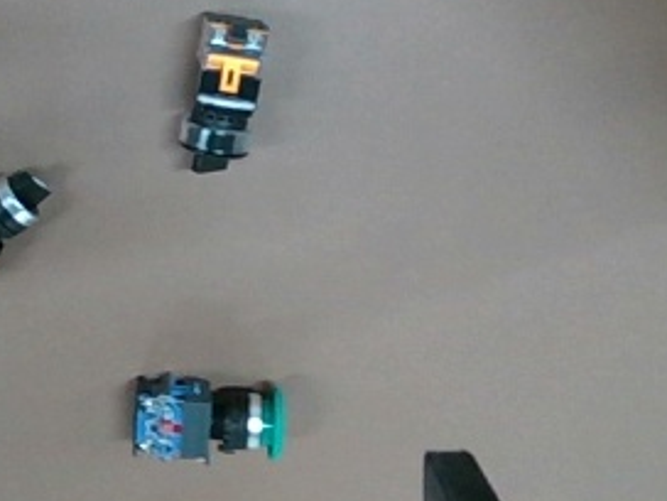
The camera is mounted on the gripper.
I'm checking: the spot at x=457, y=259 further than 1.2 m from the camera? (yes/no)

No

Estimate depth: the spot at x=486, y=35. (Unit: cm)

The camera is 48.8 cm from the spot at x=486, y=35.

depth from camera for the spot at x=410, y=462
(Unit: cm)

Maybe 56.2 cm.

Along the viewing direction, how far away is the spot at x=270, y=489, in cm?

The depth is 55.2 cm.

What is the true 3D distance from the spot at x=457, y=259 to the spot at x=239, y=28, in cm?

approx 17.8 cm

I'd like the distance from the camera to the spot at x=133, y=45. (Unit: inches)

Approximately 17.9 in.

